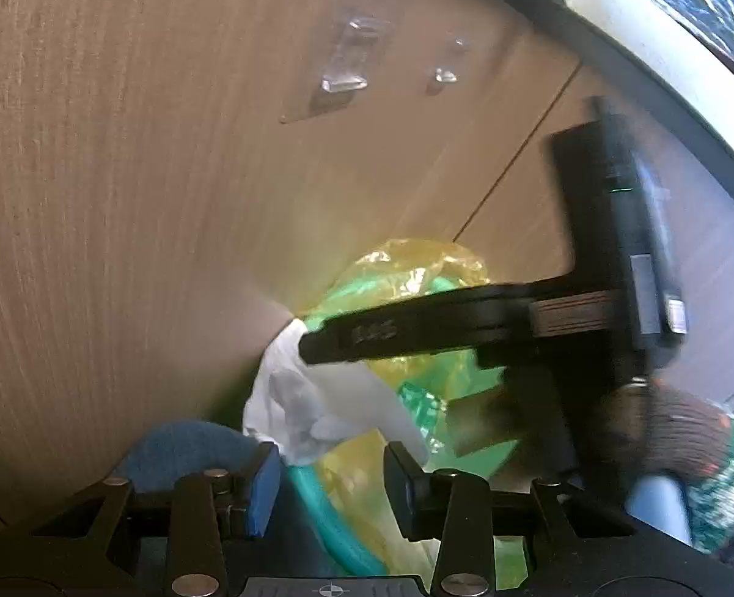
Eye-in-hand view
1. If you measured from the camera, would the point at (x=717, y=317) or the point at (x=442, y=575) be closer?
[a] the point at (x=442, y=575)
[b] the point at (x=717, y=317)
[a] the point at (x=442, y=575)
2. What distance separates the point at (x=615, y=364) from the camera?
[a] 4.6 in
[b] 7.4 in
[a] 4.6 in
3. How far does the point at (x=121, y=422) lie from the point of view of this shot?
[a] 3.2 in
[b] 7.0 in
[b] 7.0 in
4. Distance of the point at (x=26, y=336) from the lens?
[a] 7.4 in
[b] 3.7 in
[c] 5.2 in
[b] 3.7 in
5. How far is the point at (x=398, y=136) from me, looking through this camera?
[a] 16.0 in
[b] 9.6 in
[b] 9.6 in
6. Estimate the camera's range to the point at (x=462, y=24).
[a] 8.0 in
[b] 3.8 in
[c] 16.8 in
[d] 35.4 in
[a] 8.0 in
